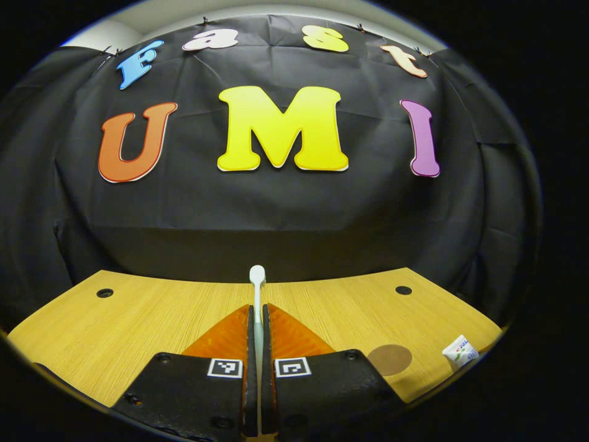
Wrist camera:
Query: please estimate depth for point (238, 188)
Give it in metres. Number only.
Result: 0.445
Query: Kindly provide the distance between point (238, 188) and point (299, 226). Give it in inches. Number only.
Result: 7.0
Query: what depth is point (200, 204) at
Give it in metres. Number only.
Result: 0.427
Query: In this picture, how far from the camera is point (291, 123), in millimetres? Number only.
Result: 452
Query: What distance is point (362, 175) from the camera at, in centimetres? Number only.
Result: 49.4
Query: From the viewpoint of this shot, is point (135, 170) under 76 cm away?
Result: yes
